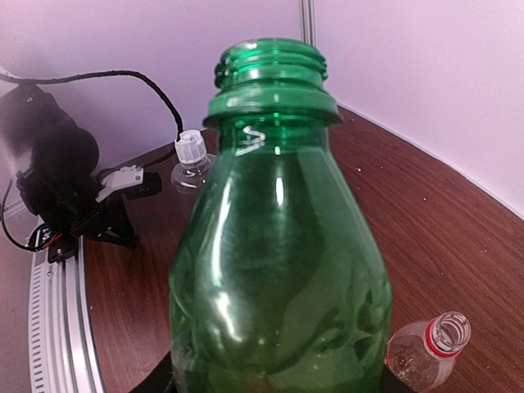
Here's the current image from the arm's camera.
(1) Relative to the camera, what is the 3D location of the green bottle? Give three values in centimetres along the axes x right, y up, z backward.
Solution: (0.3, -1.9, -5.1)
